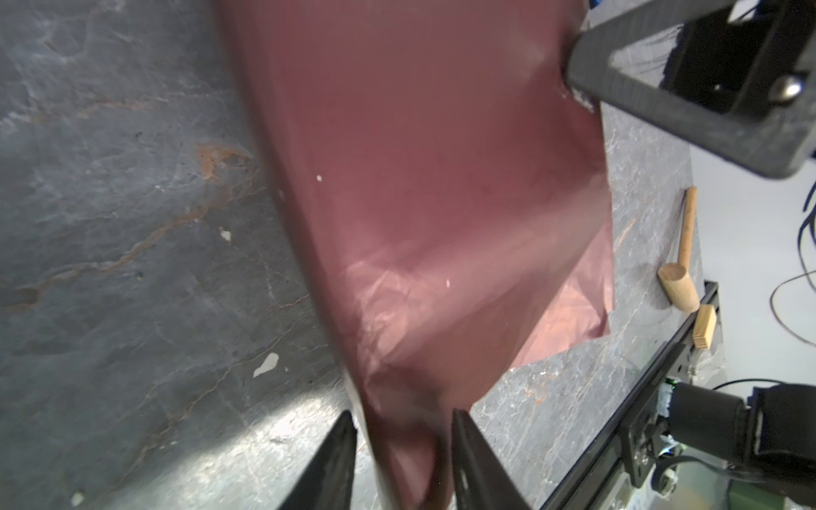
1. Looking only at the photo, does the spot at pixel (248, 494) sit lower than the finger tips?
Yes.
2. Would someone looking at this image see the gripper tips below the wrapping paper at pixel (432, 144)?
Yes.
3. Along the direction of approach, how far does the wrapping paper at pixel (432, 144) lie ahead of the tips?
I'd say 37 mm.
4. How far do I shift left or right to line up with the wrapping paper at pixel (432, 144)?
It comes to 9 mm right.
